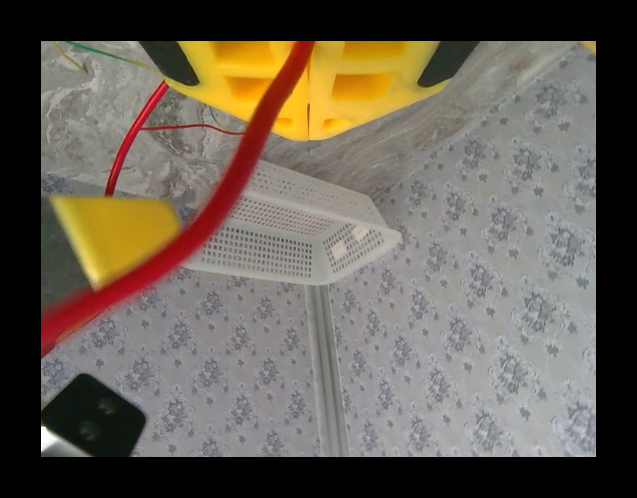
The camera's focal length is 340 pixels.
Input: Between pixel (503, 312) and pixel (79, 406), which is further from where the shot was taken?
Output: pixel (503, 312)
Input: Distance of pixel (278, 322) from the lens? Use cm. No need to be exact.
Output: 73 centimetres
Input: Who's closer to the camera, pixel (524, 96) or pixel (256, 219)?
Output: pixel (524, 96)
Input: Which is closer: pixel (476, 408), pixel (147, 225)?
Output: pixel (147, 225)
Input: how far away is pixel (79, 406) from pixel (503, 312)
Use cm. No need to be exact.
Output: 48 centimetres
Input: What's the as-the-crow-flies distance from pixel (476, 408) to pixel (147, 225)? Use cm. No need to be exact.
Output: 50 centimetres
